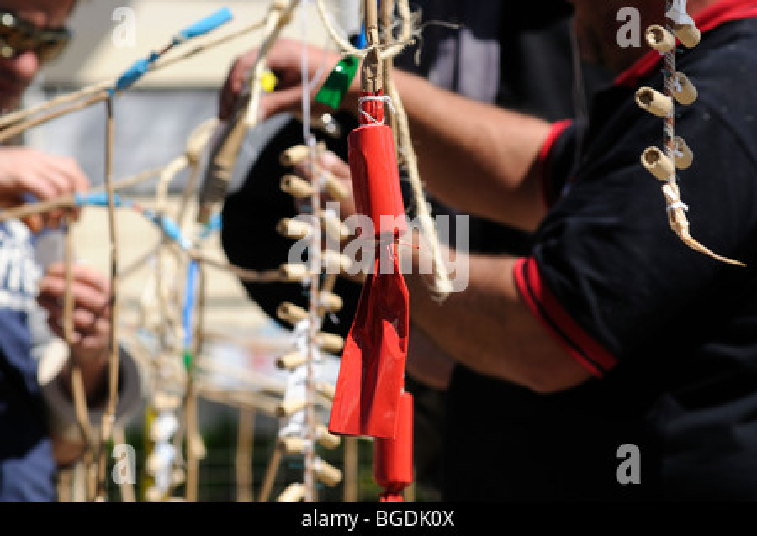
Q: I'm trying to tell which is farther from the camera, the spot at pixel <670, 357> or the red paper wrapper located at <375, 299>.
A. the spot at pixel <670, 357>
B. the red paper wrapper located at <375, 299>
A: A
Q: Check whether the distance from the camera to the spot at pixel <537, 432> is below 3 m.
A. No
B. Yes
A: B
Q: How far into the scene is the spot at pixel <655, 328>, counting from the camera?
A. 0.76 m
B. 2.80 m
C. 1.46 m
D. 0.39 m
A: C
Q: Estimate how far from the lens the spot at pixel <429, 148> is.
A. 0.40 m
B. 1.68 m
C. 0.82 m
D. 0.19 m
A: B
Q: how far away is the spot at pixel <670, 357> from the red paper wrapper located at <375, 299>
A. 2.98 m
B. 0.44 m
C. 0.83 m
D. 1.57 m
A: B
